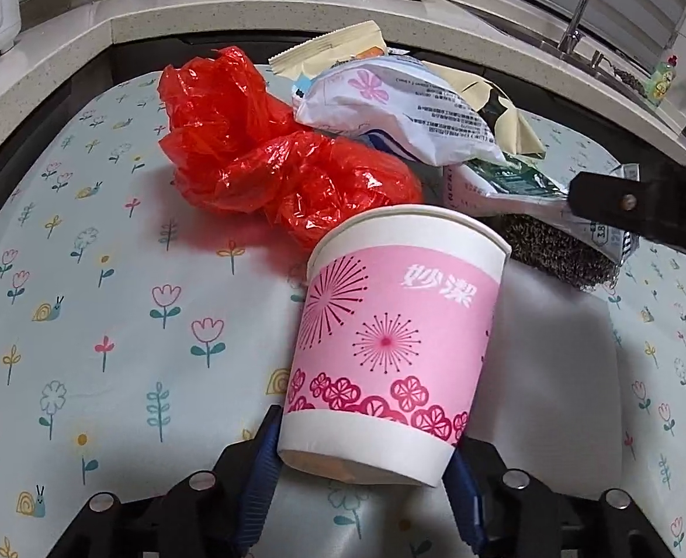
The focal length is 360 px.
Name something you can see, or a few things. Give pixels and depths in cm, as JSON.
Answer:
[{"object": "floral tablecloth", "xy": [64, 347], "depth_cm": 13.4}, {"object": "red bag", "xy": [263, 166], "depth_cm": 14.5}]

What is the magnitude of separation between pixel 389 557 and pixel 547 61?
1.949 ft

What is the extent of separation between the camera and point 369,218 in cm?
11.7

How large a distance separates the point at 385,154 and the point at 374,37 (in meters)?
0.16

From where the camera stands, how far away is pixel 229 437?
124 millimetres

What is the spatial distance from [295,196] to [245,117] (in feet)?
0.14

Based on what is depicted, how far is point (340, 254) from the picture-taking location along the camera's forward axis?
0.386 ft

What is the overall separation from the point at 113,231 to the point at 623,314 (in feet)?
1.10

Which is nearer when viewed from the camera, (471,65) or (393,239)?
(393,239)

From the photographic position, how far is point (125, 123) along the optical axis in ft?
0.85

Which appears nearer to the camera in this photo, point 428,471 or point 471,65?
point 428,471

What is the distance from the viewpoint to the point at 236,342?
14.9 cm

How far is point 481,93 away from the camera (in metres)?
0.23

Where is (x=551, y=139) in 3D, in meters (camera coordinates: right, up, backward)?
(0.239, 0.170, -0.348)

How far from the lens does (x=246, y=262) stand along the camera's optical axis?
0.18 m

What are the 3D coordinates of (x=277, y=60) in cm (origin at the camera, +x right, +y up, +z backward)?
(-4.8, 15.8, -22.2)

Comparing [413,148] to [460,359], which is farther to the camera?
[413,148]
